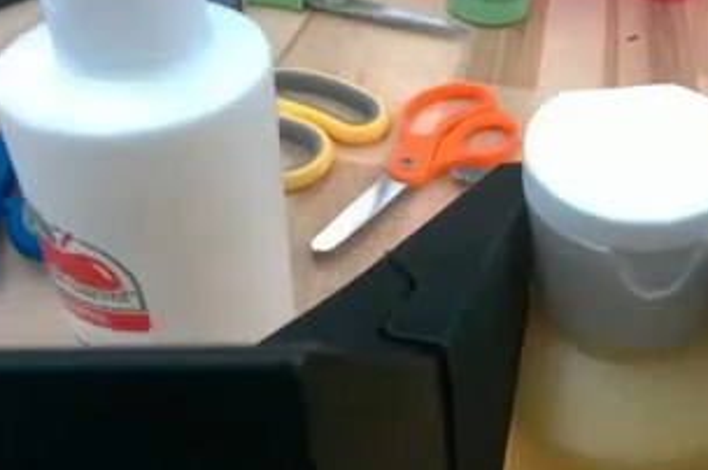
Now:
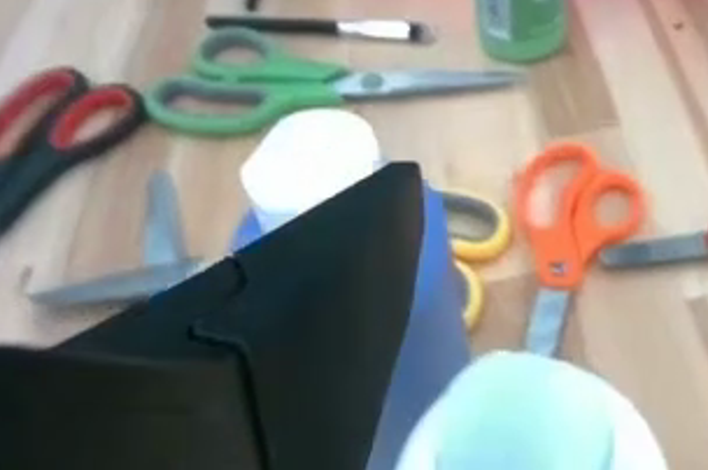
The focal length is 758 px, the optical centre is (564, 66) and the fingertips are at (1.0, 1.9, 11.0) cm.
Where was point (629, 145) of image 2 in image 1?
[532, 105]
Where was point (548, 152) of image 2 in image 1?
[454, 86]
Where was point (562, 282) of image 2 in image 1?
[404, 175]
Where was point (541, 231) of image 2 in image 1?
[411, 137]
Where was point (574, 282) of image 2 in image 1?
[415, 179]
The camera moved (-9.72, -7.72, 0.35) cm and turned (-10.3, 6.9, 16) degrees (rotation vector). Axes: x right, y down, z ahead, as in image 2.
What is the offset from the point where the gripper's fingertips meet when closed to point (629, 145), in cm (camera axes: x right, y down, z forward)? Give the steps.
Match in image 1: (532, 105)
Lens distortion: small
Corrected for the turn = (532, 105) rotated by (10.3, -6.9, -16) degrees = (433, -10)
Disparity in x = 433 - 629 = -196 px
Pixels from centre = 433 - 564 = -131 px
Depth = (focal length · move right - pixels from centre · move ahead) / disparity = (758 · (-9.72) - (-131) · 0.35) / (-196) = (-7367.76 - (-45.85)) / (-196) = -7321.91 / (-196) = 37.4 cm
Right of the camera = (x - centre x) · depth / focal length = (629 - 564) · 37.4 / 758 = 3.2 cm
Down from the camera = (y - centre y) · depth / focal length = (145 - 66) · 37.4 / 758 = 3.9 cm
Offset = (right, down, depth) - fingertips = (3.2, 3.9, 37.4) - (1.0, 1.9, 11.0) = (2.2, 2.0, 26.4) cm
Between the fingers? no
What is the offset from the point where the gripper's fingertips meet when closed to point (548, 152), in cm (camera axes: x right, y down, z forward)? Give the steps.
Match in image 1: (454, 86)
Lens distortion: small
Corrected for the turn = (454, 86) rotated by (10.3, -6.9, -16) degrees = (349, -7)
Disparity in x = 349 - 548 = -199 px
Pixels from centre = 349 - 564 = -215 px
Depth = (focal length · move right - pixels from centre · move ahead) / disparity = (758 · (-9.72) - (-215) · 0.35) / (-199) = (-7367.76 - (-75.25)) / (-199) = -7292.51 / (-199) = 36.6 cm
Right of the camera = (x - centre x) · depth / focal length = (548 - 564) · 36.6 / 758 = -0.8 cm
Down from the camera = (y - centre y) · depth / focal length = (152 - 66) · 36.6 / 758 = 4.2 cm
Offset = (right, down, depth) - fingertips = (-0.8, 4.2, 36.6) - (1.0, 1.9, 11.0) = (-1.8, 2.3, 25.6) cm
Between the fingers? no
